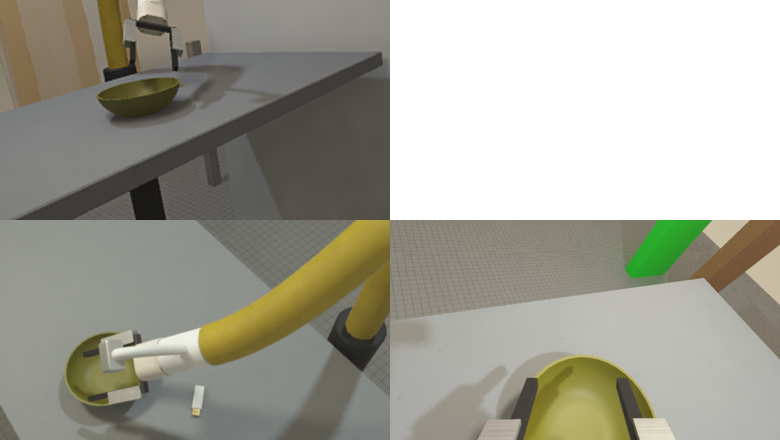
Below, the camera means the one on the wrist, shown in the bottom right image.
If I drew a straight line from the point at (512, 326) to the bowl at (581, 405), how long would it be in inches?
Approx. 5.0 inches
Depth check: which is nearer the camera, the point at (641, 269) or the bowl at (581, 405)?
The bowl at (581, 405)
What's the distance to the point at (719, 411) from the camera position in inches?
Approx. 12.1 inches
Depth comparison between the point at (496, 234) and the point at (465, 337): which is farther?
The point at (496, 234)
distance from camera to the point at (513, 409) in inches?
Approx. 7.9 inches
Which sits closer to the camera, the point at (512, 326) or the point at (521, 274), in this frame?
The point at (512, 326)
